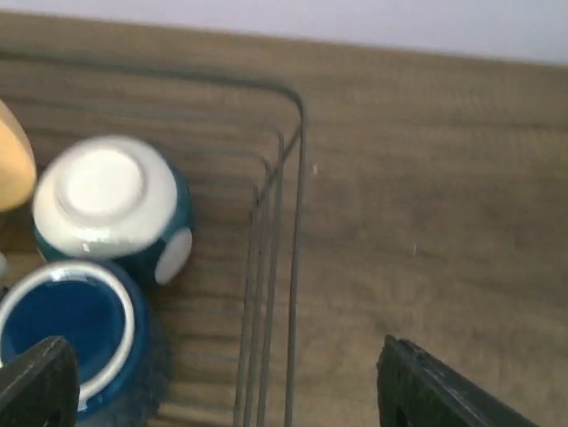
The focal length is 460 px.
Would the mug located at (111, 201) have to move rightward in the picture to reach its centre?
yes
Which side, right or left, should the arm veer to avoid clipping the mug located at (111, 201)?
right
